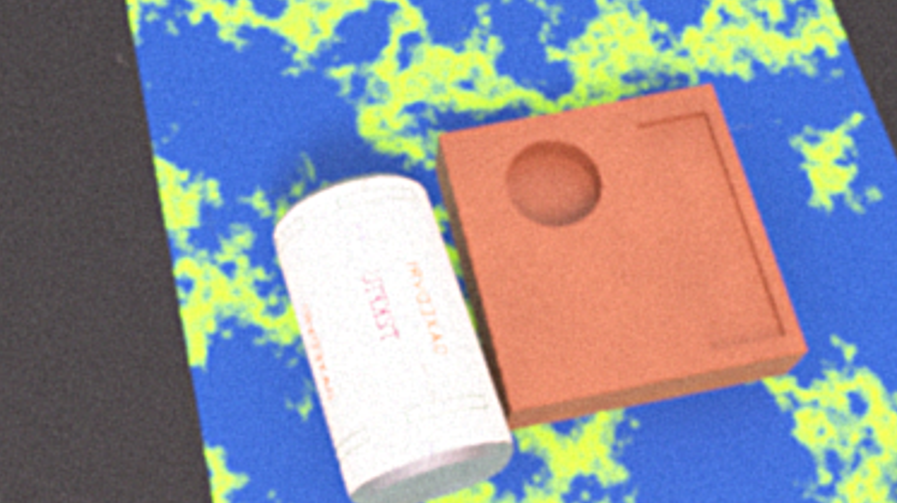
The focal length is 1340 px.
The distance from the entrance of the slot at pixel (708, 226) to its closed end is 4 millimeters.
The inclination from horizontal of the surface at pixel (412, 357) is 4°.
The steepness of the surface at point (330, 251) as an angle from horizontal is 27°.
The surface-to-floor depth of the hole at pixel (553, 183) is 13 millimeters.
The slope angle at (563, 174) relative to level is 1°.
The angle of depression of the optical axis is 67°.
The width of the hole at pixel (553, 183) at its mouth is 41 millimeters.
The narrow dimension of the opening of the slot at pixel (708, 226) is 32 millimeters.
